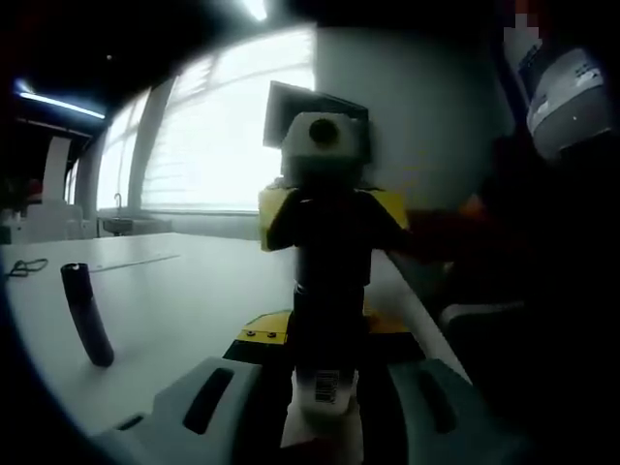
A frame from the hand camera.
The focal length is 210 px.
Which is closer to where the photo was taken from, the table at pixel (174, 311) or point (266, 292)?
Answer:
the table at pixel (174, 311)
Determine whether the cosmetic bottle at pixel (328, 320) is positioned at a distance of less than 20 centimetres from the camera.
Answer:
yes
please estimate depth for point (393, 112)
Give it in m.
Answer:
1.166 metres
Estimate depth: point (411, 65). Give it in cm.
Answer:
112.3 centimetres
